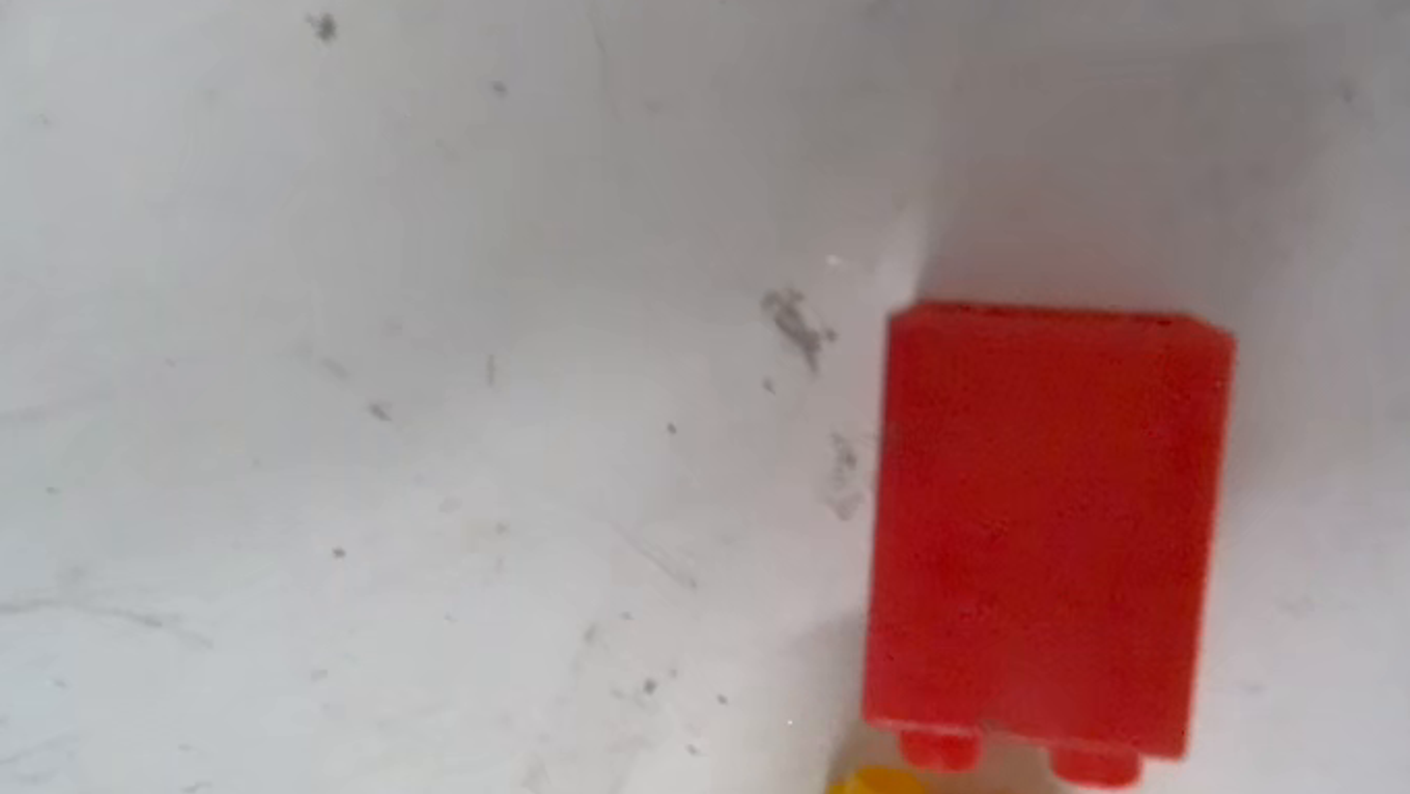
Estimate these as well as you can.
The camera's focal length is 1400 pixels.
Prompt: Hit the red lego at (x=1048, y=452) from its left side, as seen in the image: would it move toward the picture's middle?
Response: no

Prompt: If the camera wanted to lean toward the red lego at (x=1048, y=452), which way would it lean, right or left?
Response: right

